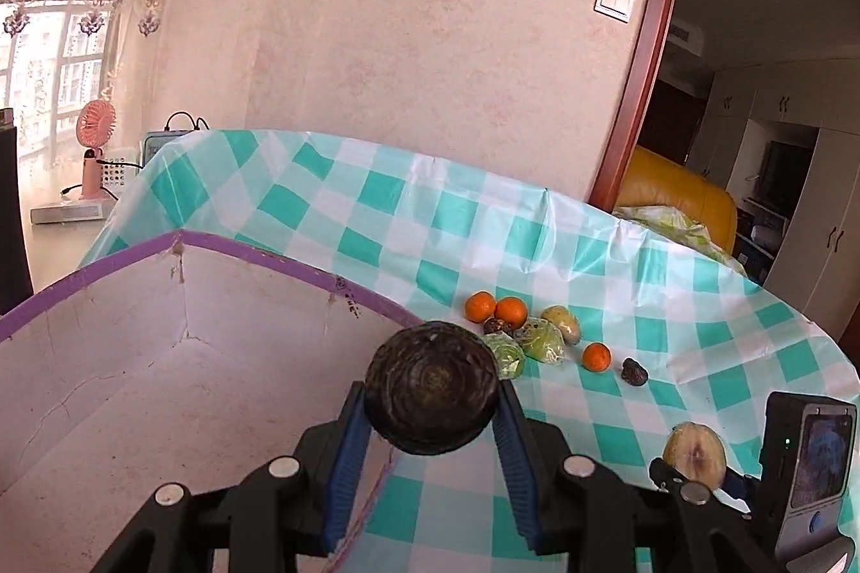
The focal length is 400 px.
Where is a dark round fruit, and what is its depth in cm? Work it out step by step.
Pixel: (431, 387)
Edge pixels: (432, 321), (432, 455)
Apparent span = 455 - 321 = 134 px
Real span ≈ 3.9 cm
Depth = focal length × real span / apparent span = 400 × 3.9 / 134 = 11.6 cm
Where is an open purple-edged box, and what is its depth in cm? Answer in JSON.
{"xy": [243, 253], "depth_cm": 30.0}
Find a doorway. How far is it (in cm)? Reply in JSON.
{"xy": [757, 163], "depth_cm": 241.6}
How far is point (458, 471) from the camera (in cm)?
30.2
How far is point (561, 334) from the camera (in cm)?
47.8
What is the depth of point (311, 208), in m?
0.494
